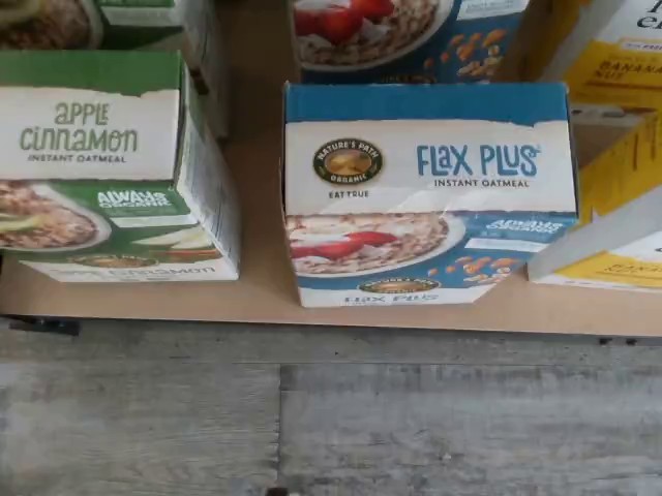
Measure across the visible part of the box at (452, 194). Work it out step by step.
True span ≈ 12.1 cm
Endpoints: (284, 195), (574, 194)
Span in pixels = √((574 - 284)² + (195 - 194)²) = 290 px
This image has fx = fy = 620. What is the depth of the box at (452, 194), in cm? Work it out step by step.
Depth = focal length × true span / span in pixels = 620 × 12.1 / 290 = 25.9 cm
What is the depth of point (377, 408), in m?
0.52
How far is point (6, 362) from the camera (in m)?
0.52
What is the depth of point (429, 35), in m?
0.35
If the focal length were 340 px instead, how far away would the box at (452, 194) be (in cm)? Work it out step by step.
Depth = focal length × true span / span in pixels = 340 × 12.1 / 290 = 14.2 cm
